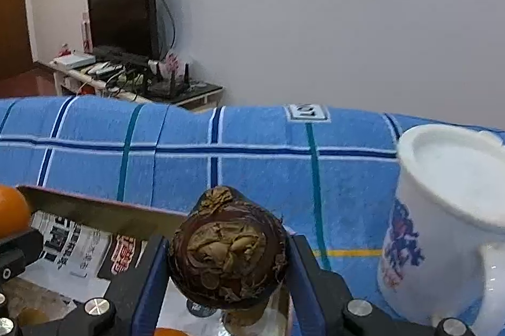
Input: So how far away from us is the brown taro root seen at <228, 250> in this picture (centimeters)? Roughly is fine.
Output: 10 cm
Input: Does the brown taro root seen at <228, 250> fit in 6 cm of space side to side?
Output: yep
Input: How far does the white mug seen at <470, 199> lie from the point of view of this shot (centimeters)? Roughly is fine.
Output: 12 cm
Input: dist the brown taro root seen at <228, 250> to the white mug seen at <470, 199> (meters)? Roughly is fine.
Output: 0.11 m
